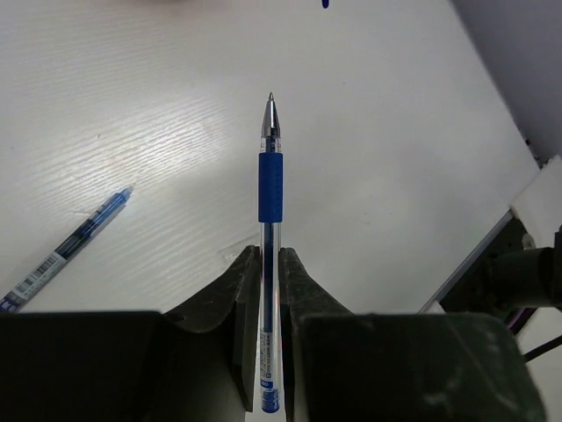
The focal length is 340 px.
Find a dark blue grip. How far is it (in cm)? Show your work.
Position in the image: (270, 184)
Endpoints: (270, 152), (270, 222)
Size in the image = 222 - 152 = 70 px
Actual size: about 2.9 cm
Depth = focal length * actual size / size in the image = 340 * 2.9 / 70 = 14.1 cm
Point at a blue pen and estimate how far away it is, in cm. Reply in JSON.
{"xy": [20, 294], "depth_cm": 19.5}
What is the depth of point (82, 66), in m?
0.246
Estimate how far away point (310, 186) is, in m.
0.315
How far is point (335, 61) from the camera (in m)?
0.368
